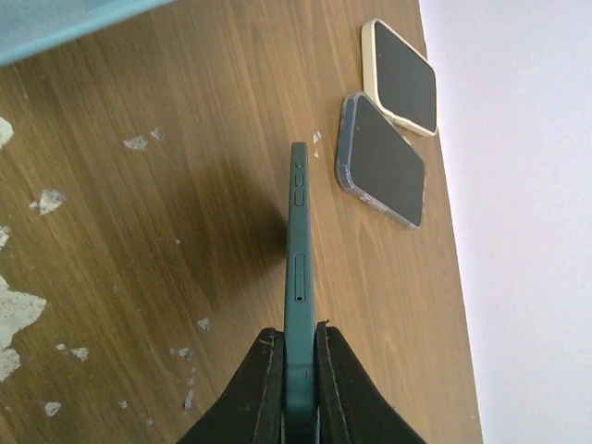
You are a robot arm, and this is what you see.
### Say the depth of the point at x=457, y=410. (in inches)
It's about 18.6 inches away.

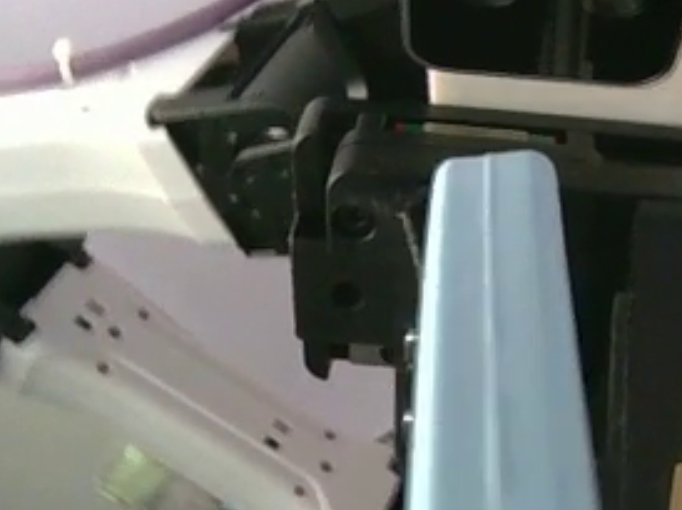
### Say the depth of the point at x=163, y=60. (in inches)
It's about 13.7 inches away.

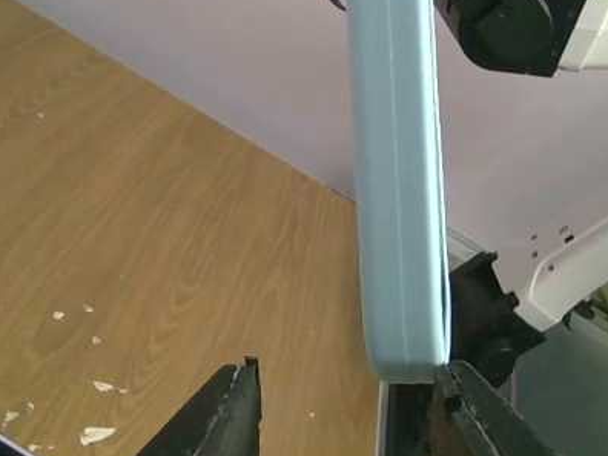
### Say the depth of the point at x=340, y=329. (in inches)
It's about 23.1 inches away.

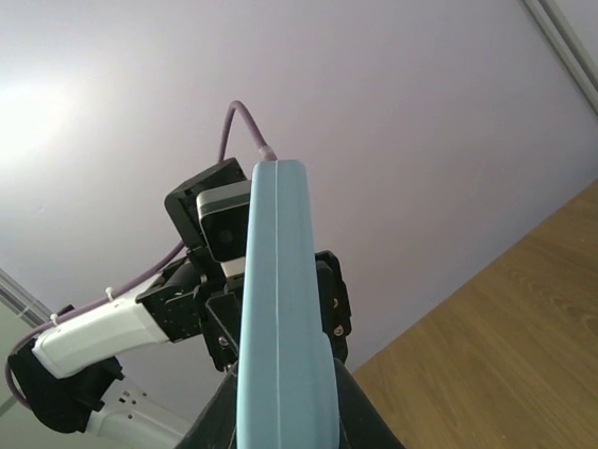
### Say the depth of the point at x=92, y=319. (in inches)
It's about 16.2 inches away.

